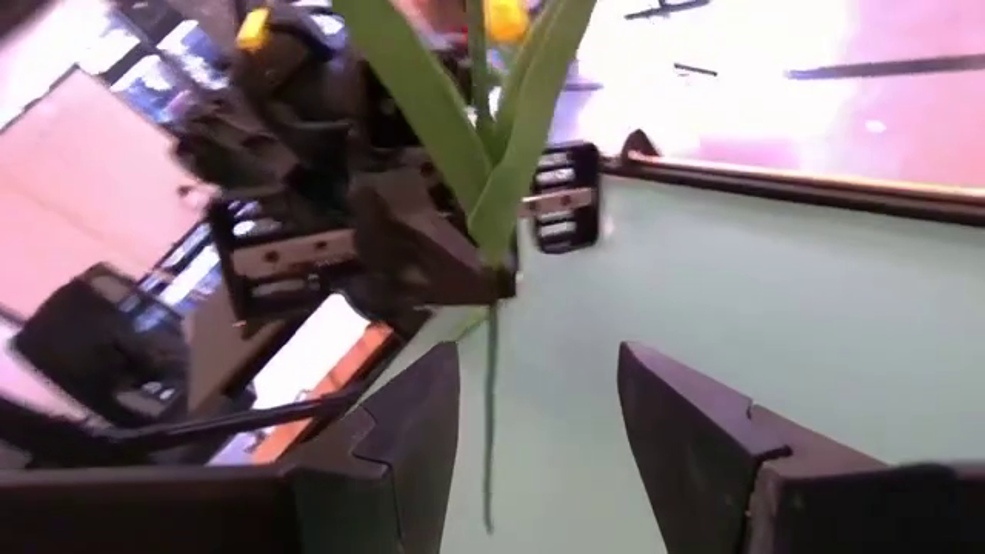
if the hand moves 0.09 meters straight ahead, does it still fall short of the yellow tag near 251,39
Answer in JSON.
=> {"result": true}
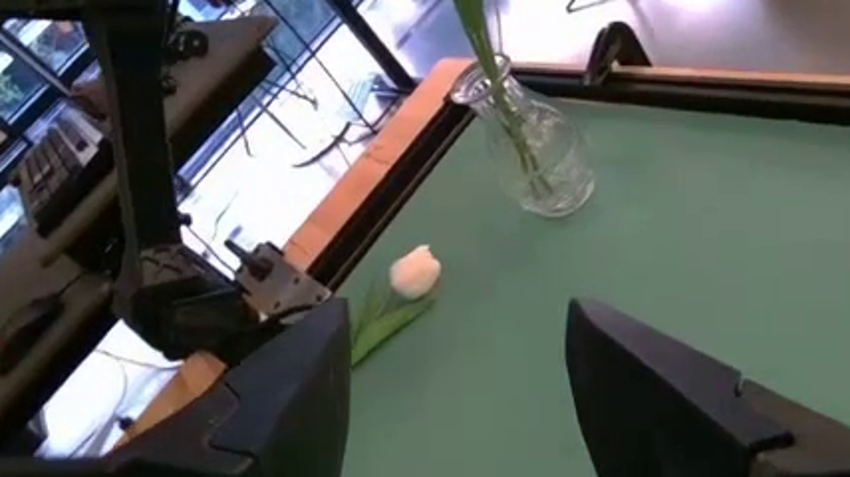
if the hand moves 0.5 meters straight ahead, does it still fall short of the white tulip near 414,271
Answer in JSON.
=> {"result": false}
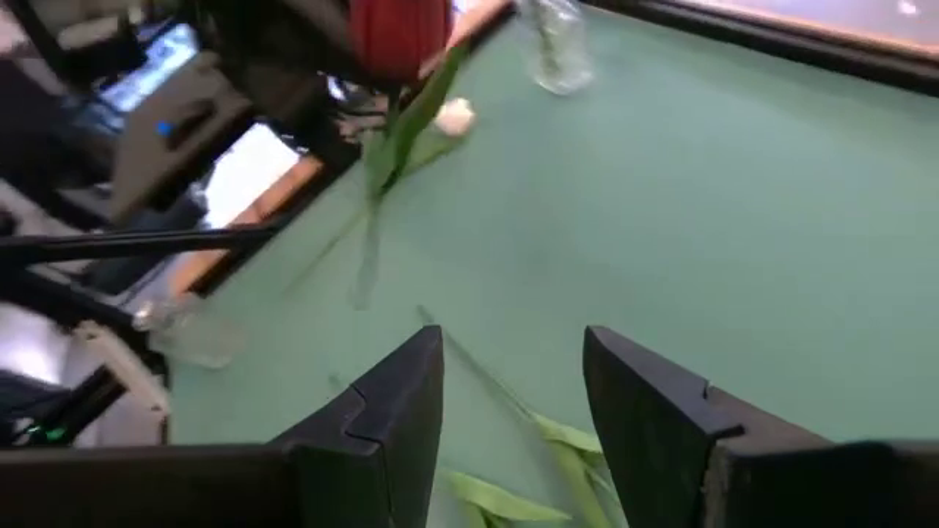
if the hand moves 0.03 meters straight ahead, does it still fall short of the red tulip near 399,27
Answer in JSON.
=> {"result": true}
